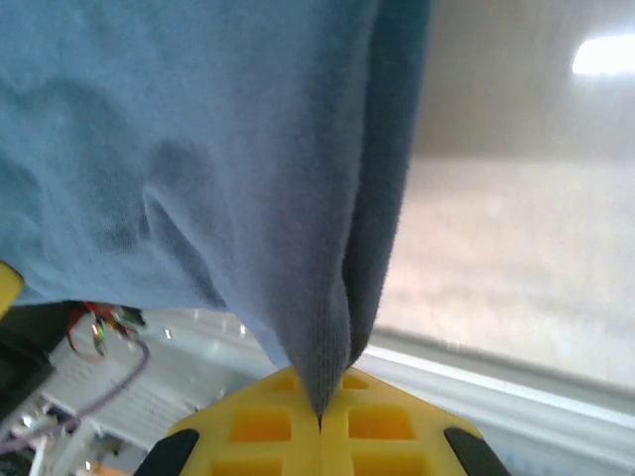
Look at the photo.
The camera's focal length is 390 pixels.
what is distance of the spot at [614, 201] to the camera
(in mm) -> 91 millimetres
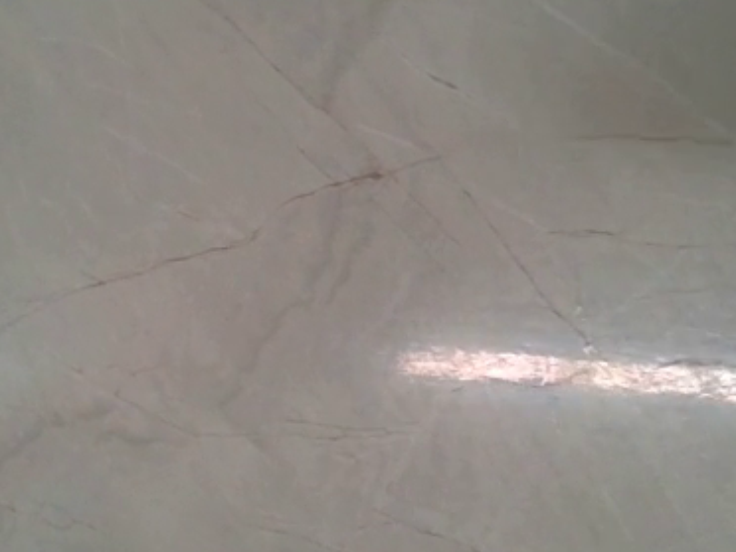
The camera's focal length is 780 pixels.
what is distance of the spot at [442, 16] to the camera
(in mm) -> 134 millimetres
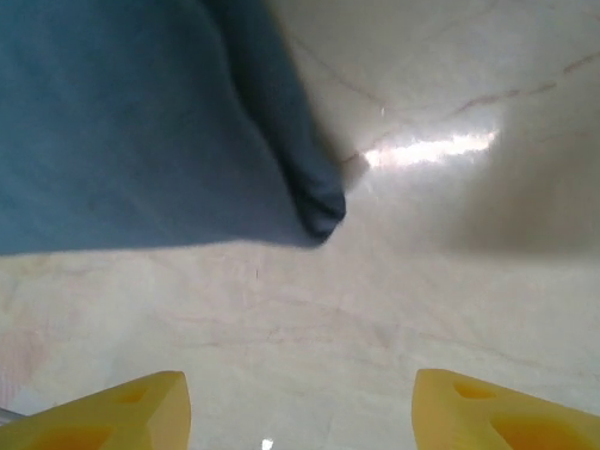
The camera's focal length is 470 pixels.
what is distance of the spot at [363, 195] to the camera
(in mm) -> 101 millimetres
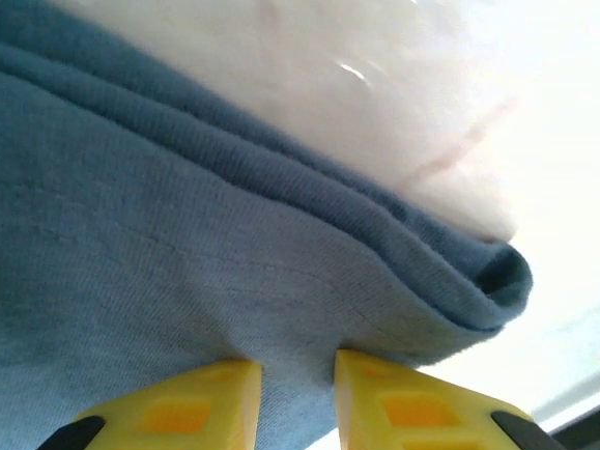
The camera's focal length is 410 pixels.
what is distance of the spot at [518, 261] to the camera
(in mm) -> 78 millimetres
